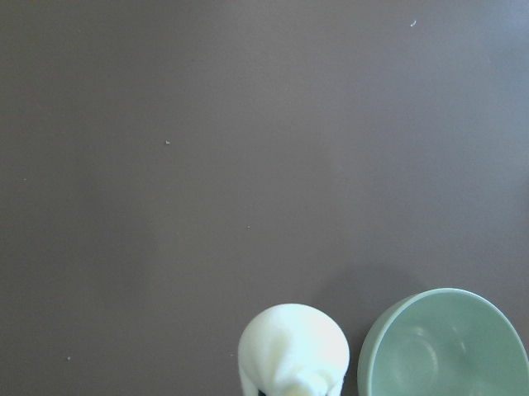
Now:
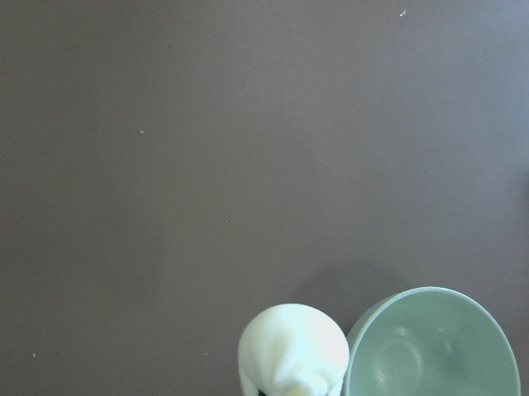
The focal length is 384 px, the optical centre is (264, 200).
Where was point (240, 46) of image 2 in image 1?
[258, 59]
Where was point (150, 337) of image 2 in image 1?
[179, 339]
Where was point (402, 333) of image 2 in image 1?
[419, 333]
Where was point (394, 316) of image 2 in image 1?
[411, 316]
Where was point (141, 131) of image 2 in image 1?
[167, 142]
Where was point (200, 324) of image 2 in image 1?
[226, 327]
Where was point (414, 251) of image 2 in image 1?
[428, 253]
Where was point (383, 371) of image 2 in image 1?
[401, 369]
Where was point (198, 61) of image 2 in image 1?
[219, 74]
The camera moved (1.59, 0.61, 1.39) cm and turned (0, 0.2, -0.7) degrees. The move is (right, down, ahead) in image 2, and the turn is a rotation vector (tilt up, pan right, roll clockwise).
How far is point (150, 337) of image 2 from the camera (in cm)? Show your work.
Match in image 1: (179, 339)
Lens distortion: small
Without the rotation = (179, 339) rotated by (0, -0.2, 0.7) degrees = (176, 338)
Parallax in x = 176 - 150 = 26 px
Pixels from centre = 176 - 264 = -88 px
Depth = (focal length * move right - pixels from centre * move ahead) / parallax = (384 * 1.59 - (-88) * 1.39) / 26 = (610.56 - (-122.32)) / 26 = 732.88 / 26 = 28.2 cm
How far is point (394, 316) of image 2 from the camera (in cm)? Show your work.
Match in image 1: (411, 316)
Lens distortion: small
Without the rotation = (411, 316) rotated by (0, -0.2, 0.7) degrees = (408, 318)
Parallax in x = 408 - 394 = 14 px
Pixels from centre = 408 - 264 = 144 px
Depth = (focal length * move right - pixels from centre * move ahead) / parallax = (384 * 1.59 - 144 * 1.39) / 14 = (610.56 - 200.16) / 14 = 410.4 / 14 = 29.3 cm
